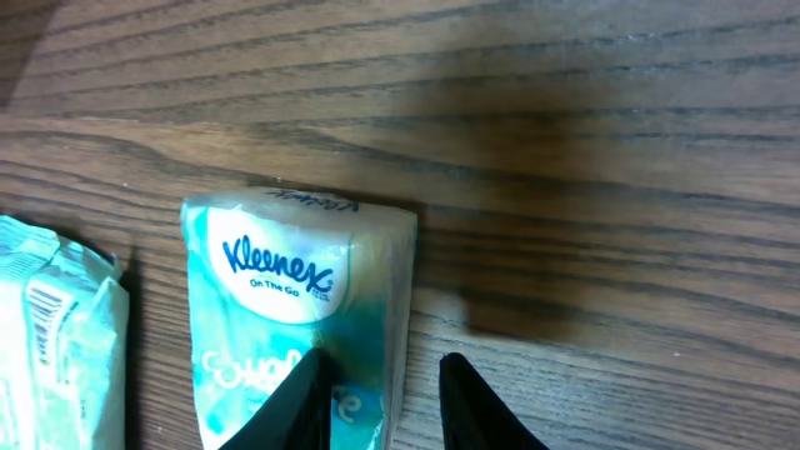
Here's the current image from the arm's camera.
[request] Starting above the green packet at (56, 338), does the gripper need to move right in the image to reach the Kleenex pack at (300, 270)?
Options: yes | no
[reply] yes
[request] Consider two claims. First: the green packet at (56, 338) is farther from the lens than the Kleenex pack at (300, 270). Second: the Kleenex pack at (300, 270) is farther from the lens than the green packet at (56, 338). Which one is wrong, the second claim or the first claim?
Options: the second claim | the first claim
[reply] the second claim
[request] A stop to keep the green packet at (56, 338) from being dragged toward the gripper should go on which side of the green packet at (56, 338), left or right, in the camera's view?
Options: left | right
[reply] right
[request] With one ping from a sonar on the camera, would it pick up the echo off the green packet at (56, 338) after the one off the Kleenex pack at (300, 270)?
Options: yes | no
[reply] yes
